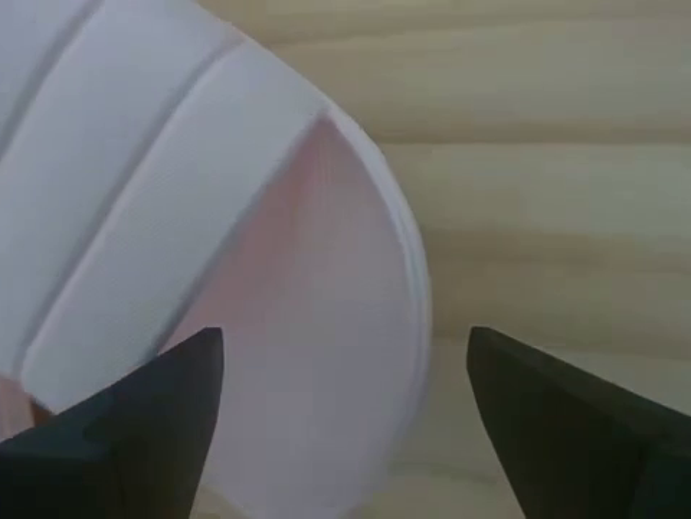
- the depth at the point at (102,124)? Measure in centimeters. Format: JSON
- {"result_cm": 9.1}
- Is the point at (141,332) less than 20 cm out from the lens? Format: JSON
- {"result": true}
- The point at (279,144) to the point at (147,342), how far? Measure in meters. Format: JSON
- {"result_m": 0.050}
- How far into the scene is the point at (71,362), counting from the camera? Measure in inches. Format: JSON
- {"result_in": 3.8}
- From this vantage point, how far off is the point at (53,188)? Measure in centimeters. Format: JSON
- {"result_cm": 9.3}
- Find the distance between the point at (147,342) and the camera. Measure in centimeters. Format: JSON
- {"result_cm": 9.6}
